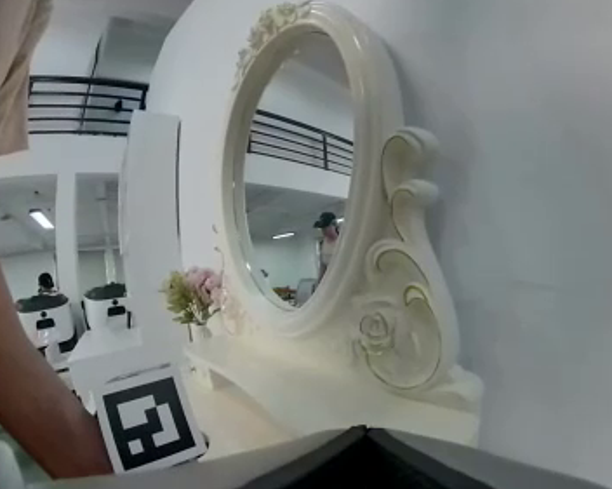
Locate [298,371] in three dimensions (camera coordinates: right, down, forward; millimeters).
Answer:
(-21, 225, 443)

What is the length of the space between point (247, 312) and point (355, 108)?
491mm

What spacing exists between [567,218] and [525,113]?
0.425 ft

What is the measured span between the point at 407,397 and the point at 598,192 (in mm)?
326

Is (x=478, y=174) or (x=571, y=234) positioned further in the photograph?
(x=478, y=174)

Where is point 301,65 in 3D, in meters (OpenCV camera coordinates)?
(-0.023, -0.374, 0.530)

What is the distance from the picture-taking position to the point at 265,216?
638 millimetres

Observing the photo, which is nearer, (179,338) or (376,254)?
(376,254)

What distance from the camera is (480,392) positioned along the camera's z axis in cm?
21.6

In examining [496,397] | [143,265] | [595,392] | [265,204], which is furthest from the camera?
[143,265]

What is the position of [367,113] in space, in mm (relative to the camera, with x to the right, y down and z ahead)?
(71, -166, 321)

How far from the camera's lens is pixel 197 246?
114.1cm

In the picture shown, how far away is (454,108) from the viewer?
0.298m

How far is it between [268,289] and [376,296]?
0.345 meters

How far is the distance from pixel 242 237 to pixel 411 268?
0.499 metres

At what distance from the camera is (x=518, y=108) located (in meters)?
0.236

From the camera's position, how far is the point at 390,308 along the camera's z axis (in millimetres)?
298

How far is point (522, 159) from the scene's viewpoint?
0.767 ft

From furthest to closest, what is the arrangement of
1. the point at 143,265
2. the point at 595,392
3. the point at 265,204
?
the point at 143,265 > the point at 265,204 > the point at 595,392

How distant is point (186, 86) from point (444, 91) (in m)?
1.595

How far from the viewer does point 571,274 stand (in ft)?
0.610

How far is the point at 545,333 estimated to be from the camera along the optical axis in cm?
19.9

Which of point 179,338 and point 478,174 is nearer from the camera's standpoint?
point 478,174
